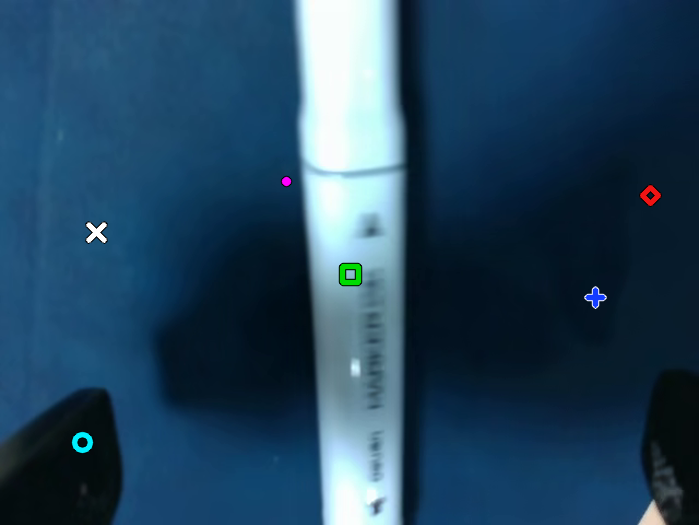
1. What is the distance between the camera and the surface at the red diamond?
approx. 125 mm
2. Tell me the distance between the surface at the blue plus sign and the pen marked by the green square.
approx. 55 mm
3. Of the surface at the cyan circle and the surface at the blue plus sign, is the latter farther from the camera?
yep
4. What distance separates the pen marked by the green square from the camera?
approx. 112 mm
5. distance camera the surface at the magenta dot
approx. 122 mm
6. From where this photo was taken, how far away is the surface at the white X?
approx. 123 mm
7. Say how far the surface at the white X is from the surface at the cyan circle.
approx. 38 mm
